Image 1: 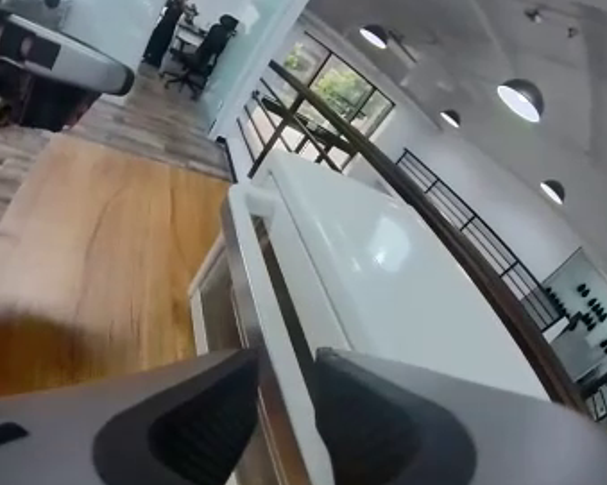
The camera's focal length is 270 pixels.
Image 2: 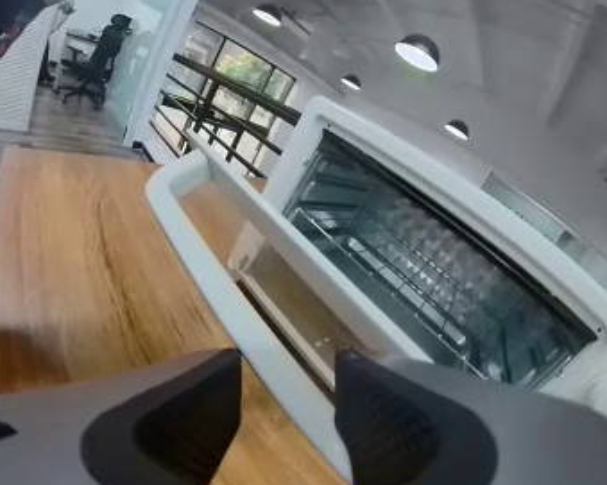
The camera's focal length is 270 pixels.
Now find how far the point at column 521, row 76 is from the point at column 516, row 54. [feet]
1.5

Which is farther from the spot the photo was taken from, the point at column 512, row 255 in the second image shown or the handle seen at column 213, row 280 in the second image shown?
point at column 512, row 255 in the second image shown

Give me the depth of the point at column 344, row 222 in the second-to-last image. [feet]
0.7

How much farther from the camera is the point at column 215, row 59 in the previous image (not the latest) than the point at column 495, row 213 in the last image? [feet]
8.9

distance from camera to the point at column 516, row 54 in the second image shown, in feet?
8.8

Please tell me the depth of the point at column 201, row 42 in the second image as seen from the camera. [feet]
14.1

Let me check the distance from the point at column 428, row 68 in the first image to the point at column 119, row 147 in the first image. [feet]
17.2

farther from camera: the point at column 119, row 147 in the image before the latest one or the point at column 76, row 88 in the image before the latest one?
point at column 119, row 147 in the image before the latest one

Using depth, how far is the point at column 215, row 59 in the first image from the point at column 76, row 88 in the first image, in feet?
12.0

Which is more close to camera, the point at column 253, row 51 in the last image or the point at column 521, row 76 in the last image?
point at column 521, row 76 in the last image

